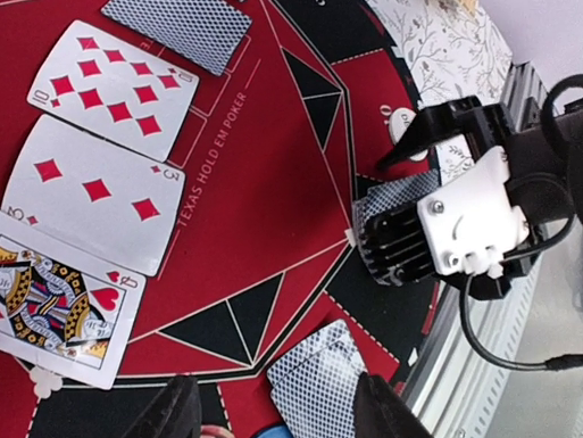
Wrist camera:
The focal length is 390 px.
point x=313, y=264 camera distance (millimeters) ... 240
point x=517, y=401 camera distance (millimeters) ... 360
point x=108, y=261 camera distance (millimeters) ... 173
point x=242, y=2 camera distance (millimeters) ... 245
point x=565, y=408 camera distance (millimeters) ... 448
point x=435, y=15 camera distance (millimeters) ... 401
